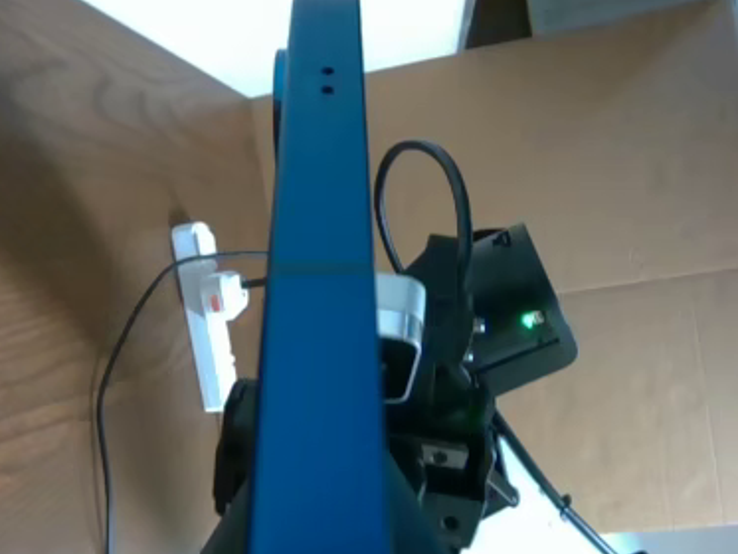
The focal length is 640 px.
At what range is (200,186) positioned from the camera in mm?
793

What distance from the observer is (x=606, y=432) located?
106.0 cm

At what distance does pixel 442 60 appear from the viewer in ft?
3.360

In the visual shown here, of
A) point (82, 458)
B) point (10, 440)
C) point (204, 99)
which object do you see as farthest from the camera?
point (204, 99)

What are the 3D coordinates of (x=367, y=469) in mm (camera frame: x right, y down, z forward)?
(0, 19, 65)

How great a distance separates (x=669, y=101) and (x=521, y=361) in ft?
2.758

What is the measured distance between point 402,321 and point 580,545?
0.894 ft

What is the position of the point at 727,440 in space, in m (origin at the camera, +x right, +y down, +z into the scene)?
(0.562, 0.256, 1.047)

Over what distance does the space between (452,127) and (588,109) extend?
0.209 m

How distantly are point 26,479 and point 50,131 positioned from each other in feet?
0.828

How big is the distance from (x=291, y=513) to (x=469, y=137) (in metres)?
1.013

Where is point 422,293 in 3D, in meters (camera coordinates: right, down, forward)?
(0.016, 0.005, 0.198)

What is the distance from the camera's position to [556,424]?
3.496 feet

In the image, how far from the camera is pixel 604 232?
102.3 centimetres

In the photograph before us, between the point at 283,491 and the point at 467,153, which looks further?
the point at 467,153

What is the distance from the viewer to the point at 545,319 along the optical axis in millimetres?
293

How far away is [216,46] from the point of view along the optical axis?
77.3 cm

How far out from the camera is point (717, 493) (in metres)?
1.056

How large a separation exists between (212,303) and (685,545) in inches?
151.25

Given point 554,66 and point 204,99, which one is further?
point 554,66

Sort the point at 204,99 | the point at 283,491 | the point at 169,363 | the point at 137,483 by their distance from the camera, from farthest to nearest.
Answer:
the point at 204,99
the point at 169,363
the point at 137,483
the point at 283,491

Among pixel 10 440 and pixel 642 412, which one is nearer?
pixel 10 440

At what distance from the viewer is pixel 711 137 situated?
990mm
